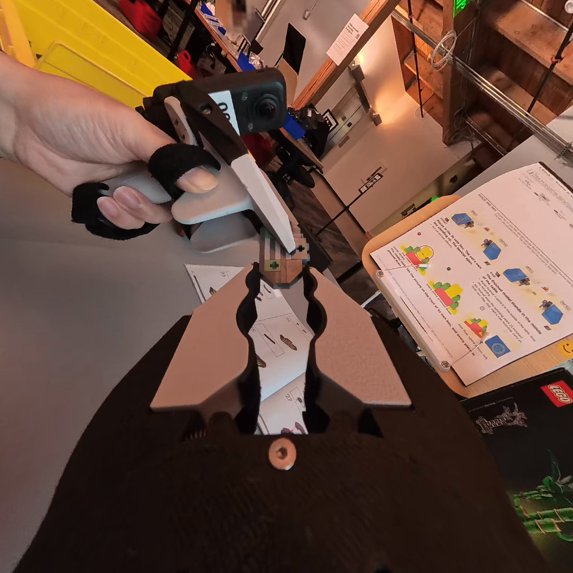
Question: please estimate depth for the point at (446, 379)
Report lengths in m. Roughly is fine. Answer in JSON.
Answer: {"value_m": 0.42}

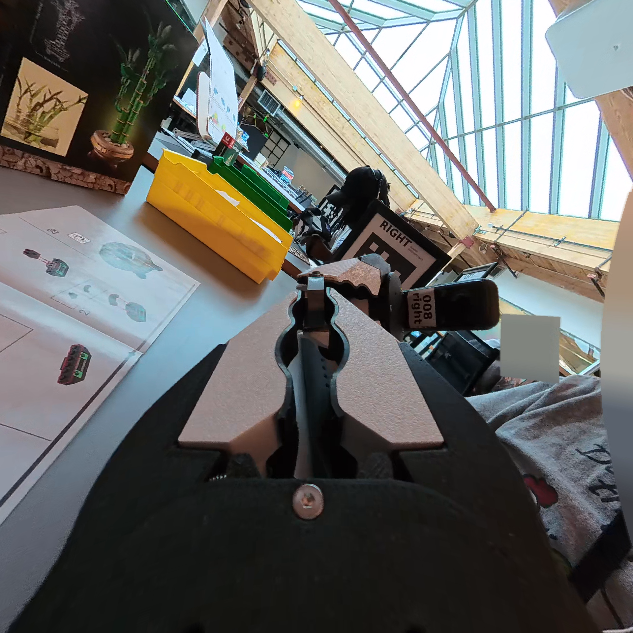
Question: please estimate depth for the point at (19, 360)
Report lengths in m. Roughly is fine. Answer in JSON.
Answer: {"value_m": 0.17}

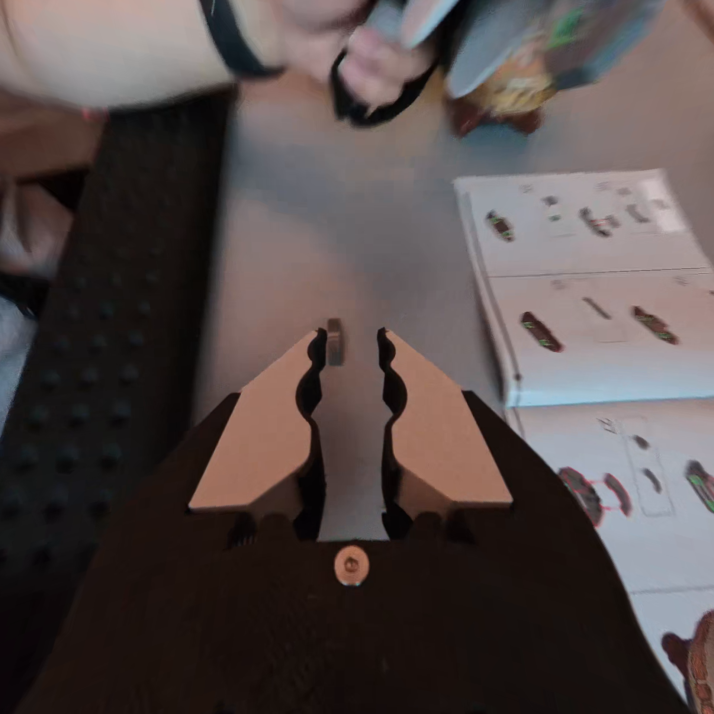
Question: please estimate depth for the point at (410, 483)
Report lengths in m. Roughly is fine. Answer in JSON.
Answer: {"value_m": 0.07}

